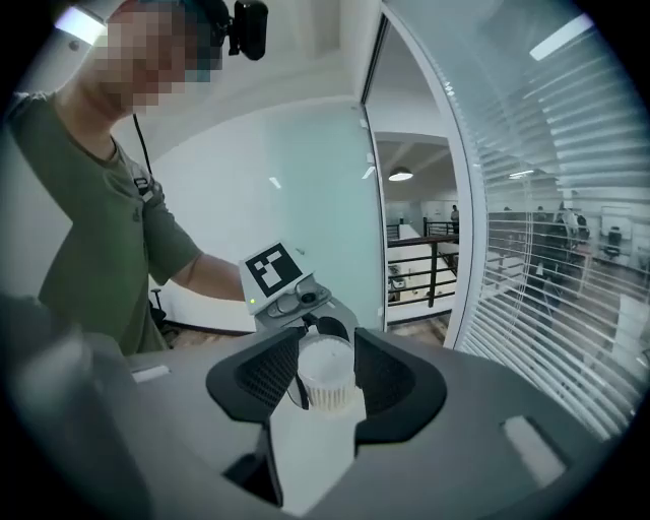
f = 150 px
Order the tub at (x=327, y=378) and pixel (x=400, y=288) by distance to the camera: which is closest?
tub at (x=327, y=378)

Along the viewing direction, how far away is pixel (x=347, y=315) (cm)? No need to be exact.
19

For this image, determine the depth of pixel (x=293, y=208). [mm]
1257

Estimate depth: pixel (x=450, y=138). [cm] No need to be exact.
33

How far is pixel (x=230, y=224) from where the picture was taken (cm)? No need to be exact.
130

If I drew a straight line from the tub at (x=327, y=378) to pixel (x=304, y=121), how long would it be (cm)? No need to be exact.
164

